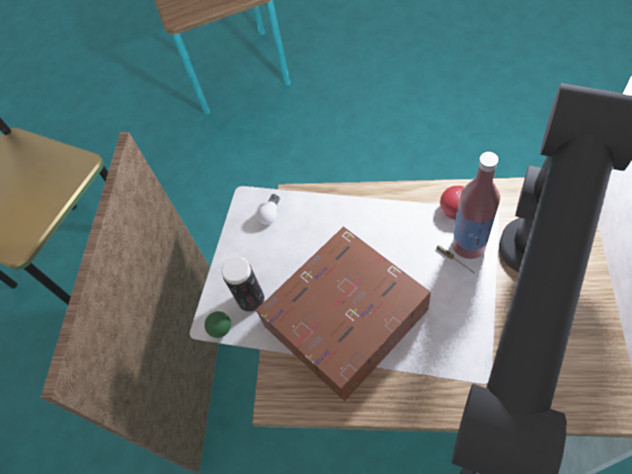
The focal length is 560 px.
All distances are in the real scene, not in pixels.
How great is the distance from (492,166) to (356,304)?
0.36m

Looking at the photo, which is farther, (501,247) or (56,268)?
(56,268)

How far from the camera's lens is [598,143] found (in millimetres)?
727

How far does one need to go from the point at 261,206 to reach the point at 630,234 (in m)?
0.77

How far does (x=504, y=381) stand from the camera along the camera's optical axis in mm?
672

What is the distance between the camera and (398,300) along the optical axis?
109.7cm

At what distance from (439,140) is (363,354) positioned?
1.40m

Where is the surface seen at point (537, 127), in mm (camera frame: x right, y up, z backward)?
(878, 432, -2217)

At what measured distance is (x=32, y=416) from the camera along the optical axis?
6.094 feet

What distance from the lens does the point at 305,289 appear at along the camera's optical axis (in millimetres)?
1133

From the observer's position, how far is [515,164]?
2141mm

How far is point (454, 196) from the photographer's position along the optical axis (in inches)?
48.42

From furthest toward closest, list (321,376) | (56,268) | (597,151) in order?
(56,268)
(321,376)
(597,151)

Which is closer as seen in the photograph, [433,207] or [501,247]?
[501,247]

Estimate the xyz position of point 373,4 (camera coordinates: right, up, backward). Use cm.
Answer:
(28.0, 112.7, -271.4)

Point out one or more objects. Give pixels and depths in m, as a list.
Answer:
- jar [243, 283]: 1.112 m
- bulb [269, 210]: 1.302 m
- ball [217, 324]: 1.159 m
- box [345, 311]: 1.099 m

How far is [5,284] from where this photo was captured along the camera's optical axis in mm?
2136

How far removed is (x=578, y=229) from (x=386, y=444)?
1.17m
